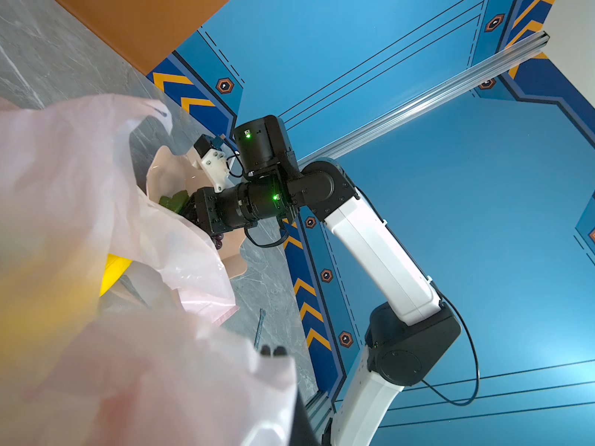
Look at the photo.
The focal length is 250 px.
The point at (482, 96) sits 82.6 cm from the camera.
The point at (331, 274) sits 88.0 cm from the camera.
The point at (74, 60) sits 36.0 cm from the camera.
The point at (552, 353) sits 64.0 cm from the camera.
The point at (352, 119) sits 88.0 cm from the camera.
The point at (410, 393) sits 72.1 cm from the camera.
